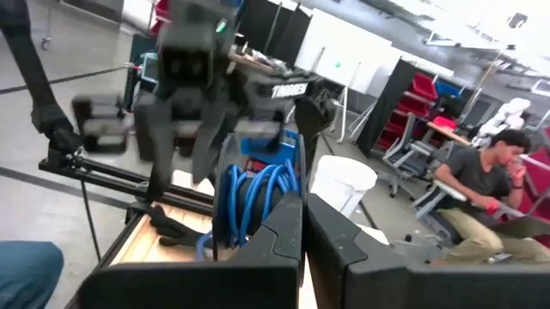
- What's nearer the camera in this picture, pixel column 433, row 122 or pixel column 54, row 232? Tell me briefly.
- Closer: pixel column 54, row 232
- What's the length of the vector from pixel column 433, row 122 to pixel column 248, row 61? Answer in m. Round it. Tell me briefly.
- Approximately 2.9 m.
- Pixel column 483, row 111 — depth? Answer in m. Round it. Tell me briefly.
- About 4.6 m.
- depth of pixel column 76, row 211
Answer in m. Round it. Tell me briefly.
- Close to 1.6 m.
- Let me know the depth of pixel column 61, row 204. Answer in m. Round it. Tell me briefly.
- About 1.6 m from the camera.
